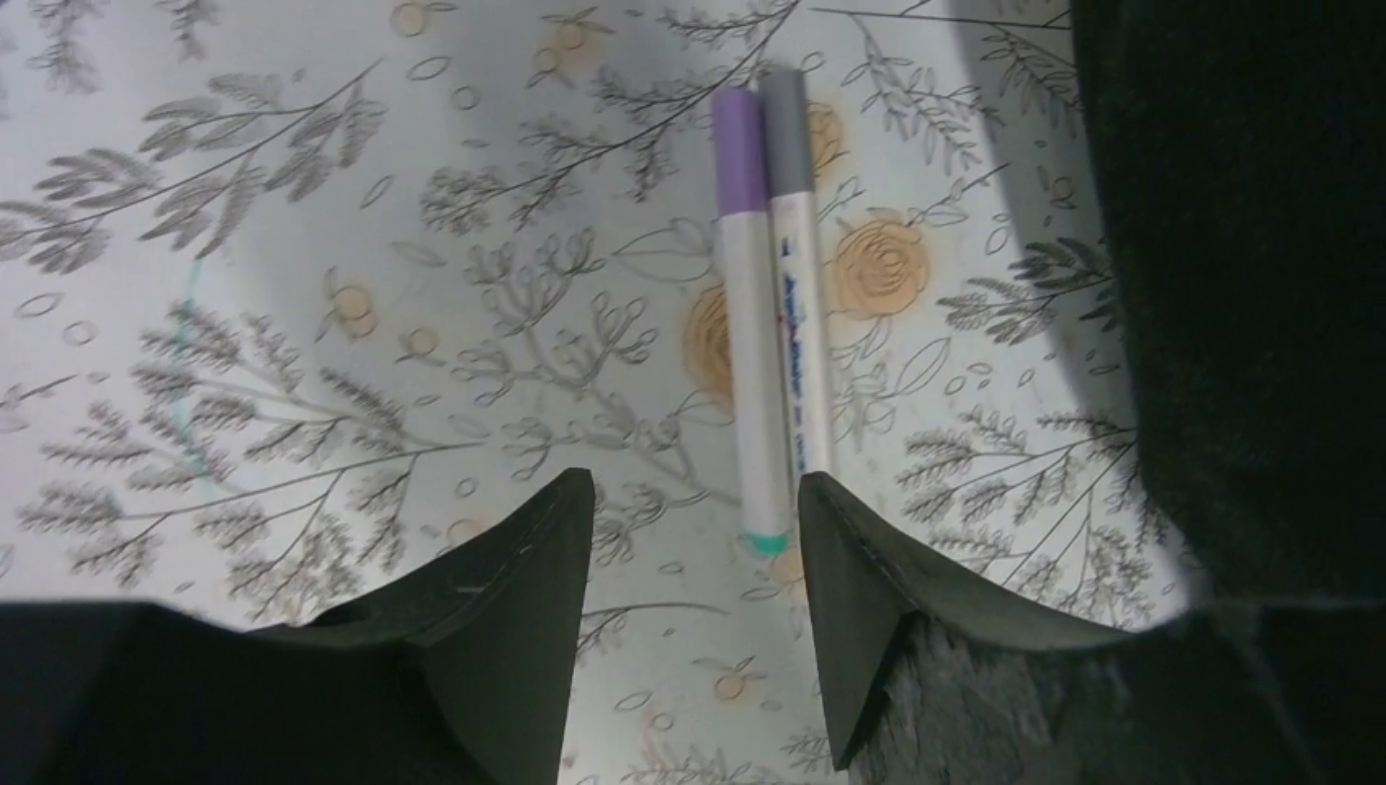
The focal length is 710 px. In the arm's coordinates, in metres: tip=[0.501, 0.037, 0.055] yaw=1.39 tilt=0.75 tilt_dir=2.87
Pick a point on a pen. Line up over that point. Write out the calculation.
Pen: pixel (737, 131)
Going straight down, the gripper lands at: (683, 444)
Gap right in the image ≈ 0.014 m
Gap up in the image ≈ 0.082 m
Image right, in the arm's axes = (cos(yaw), sin(yaw)) = (cos(1.39), sin(1.39)) = (0.180, 0.984)
Image up, in the arm's axes = (-sin(yaw), cos(yaw)) = (-0.984, 0.180)
Move = gap right · image right + gap up · image up = 0.014 · (0.180, 0.984) + 0.082 · (-0.984, 0.180) = (-0.078, 0.029) m
Goal = tip + move = (0.501, 0.037) + (-0.078, 0.029) = (0.423, 0.066) m
Length of the move = √((-0.078)² + 0.029²) = 0.083 m
Lined up already (within 0.02 m)? 0.083 ≥ 0.02, so no
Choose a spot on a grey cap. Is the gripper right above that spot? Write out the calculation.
Grey cap: pixel (782, 82)
Going straight down, the gripper lands at: (683, 444)
Gap right in the image ≈ 0.025 m
Gap up in the image ≈ 0.094 m
Image right, in the arm's axes = (cos(yaw), sin(yaw)) = (cos(1.39), sin(1.39)) = (0.180, 0.984)
Image up, in the arm's axes = (-sin(yaw), cos(yaw)) = (-0.984, 0.180)
Move = gap right · image right + gap up · image up = 0.025 · (0.180, 0.984) + 0.094 · (-0.984, 0.180) = (-0.088, 0.042) m
Goal = tip + move = (0.501, 0.037) + (-0.088, 0.042) = (0.413, 0.079) m
Length of the move = √((-0.088)² + 0.042²) = 0.098 m
Lined up (within 0.02 m)? 0.098 ≥ 0.02, so no
